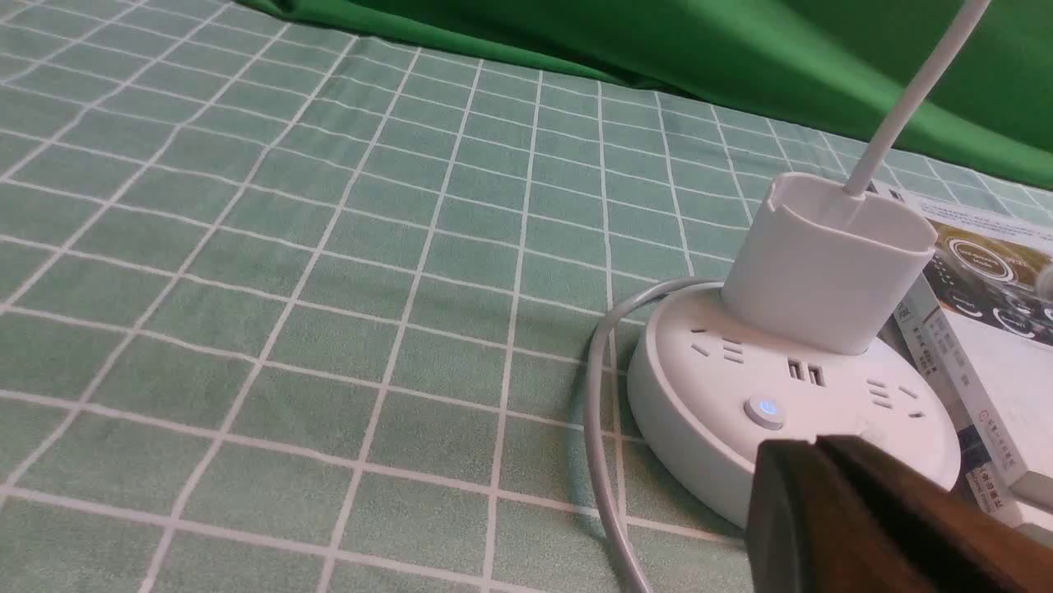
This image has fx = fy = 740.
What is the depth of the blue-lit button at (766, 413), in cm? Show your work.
Physical size ≈ 1.5 cm
Edge pixels: (751, 398), (781, 427)
Apparent size = √((781 − 751)² + (427 − 398)²) = 42 px
Depth = focal length × physical size / apparent size = 740 × 1.5 / 42 = 26.4 cm
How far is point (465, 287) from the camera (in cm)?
36.3
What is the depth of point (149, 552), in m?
0.229
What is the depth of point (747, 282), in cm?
32.6
